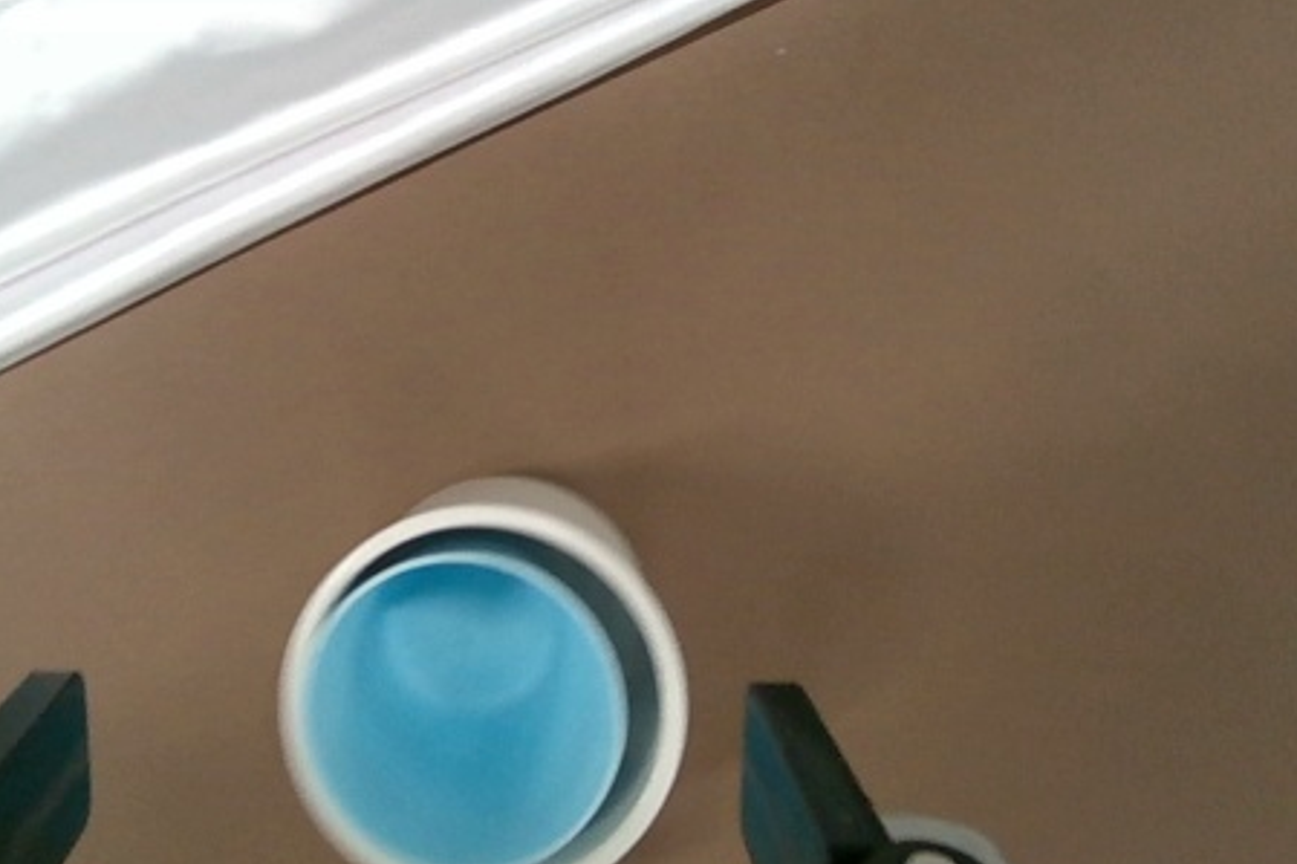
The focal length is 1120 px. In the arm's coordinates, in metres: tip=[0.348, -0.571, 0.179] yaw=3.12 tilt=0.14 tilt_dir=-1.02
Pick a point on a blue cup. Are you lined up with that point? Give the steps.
Blue cup: pixel (457, 715)
Where the gripper would land: (503, 531)
Error right in the picture ≈ -0.011 m
Error up in the picture ≈ -0.044 m
Picture right, in the arm's axes = (cos(yaw), sin(yaw)) = (cos(3.12), sin(3.12)) = (-1.000, 0.022)
Picture up, in the arm's axes = (-sin(yaw), cos(yaw)) = (-0.022, -1.000)
Move = error right * picture right + error up * picture up = -0.011 * (-1.000, 0.022) + (-0.044) * (-0.022, -1.000) = (0.012, 0.044) m
New position = tip + move = (0.348, -0.571) + (0.012, 0.044) = (0.360, -0.527) m
Length of the move = sqrt(0.012^2 + 0.044^2) = 0.046 m
Lined up (within 0.02 m)? 0.046 >= 0.02, so no
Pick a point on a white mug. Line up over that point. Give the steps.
White mug: pixel (313, 622)
Where the gripper would land: (503, 531)
Error right in the picture ≈ -0.040 m
Error up in the picture ≈ -0.008 m
Picture right, in the arm's axes = (cos(yaw), sin(yaw)) = (cos(3.12), sin(3.12)) = (-1.000, 0.022)
Picture up, in the arm's axes = (-sin(yaw), cos(yaw)) = (-0.022, -1.000)
Move = error right * picture right + error up * picture up = -0.040 * (-1.000, 0.022) + (-0.008) * (-0.022, -1.000) = (0.040, 0.007) m
New position = tip + move = (0.348, -0.571) + (0.040, 0.007) = (0.388, -0.564) m
Length of the move = sqrt(0.040^2 + 0.007^2) = 0.041 m
Lined up before moving (within 0.02 m)? 0.041 >= 0.02, so no
